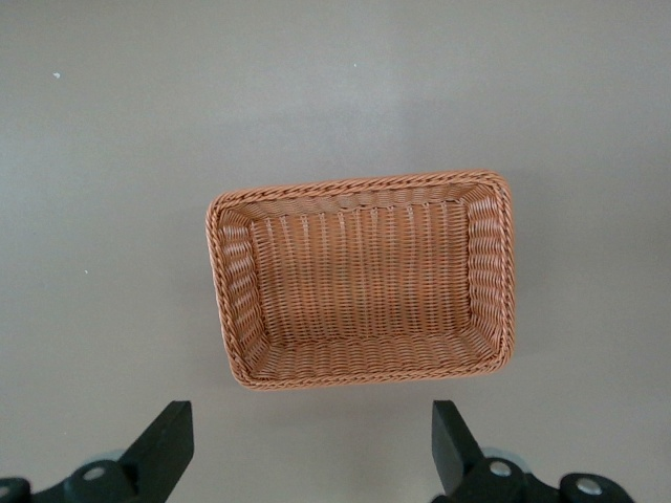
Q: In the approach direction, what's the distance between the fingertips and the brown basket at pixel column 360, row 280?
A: 36.1 cm.
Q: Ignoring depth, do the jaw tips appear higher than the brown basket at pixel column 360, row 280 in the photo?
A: No.
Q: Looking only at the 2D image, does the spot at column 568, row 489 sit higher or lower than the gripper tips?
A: Lower.
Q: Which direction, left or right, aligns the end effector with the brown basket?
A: Right.
